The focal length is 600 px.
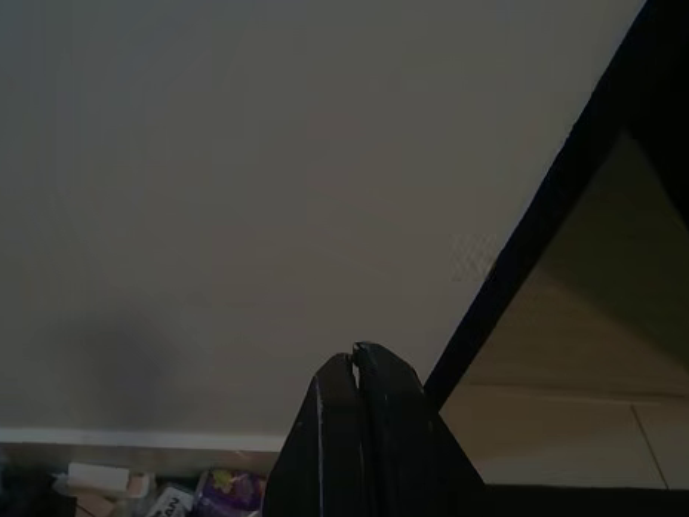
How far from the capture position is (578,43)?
9.51 inches

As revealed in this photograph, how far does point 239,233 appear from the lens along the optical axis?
304 millimetres

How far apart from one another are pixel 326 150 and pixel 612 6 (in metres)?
0.12

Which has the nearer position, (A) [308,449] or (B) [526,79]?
(A) [308,449]

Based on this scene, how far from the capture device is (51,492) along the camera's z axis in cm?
41.5

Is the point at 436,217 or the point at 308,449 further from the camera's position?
the point at 436,217

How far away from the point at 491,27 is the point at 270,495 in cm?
20.7

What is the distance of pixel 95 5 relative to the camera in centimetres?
21.2

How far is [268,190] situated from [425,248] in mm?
92

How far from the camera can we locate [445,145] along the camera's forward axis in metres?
0.27

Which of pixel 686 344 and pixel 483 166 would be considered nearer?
pixel 483 166

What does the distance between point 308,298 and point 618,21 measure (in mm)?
202

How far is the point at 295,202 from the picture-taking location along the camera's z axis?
29.2 centimetres

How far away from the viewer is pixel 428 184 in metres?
0.29

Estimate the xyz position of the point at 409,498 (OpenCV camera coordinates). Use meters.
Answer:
(0.008, 0.028, 0.073)

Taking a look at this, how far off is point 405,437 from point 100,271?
0.27 m

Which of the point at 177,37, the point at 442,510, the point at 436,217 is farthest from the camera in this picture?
the point at 436,217

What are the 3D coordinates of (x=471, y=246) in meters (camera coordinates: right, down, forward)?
(0.067, -0.007, 0.326)

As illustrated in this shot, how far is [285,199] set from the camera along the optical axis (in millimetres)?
290

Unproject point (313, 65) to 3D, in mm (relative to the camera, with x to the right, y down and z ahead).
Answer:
(-12, -77, 239)

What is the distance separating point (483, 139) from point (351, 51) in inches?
2.98

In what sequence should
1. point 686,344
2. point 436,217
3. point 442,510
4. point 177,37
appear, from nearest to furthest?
point 442,510, point 177,37, point 436,217, point 686,344

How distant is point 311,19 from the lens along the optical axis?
0.23m
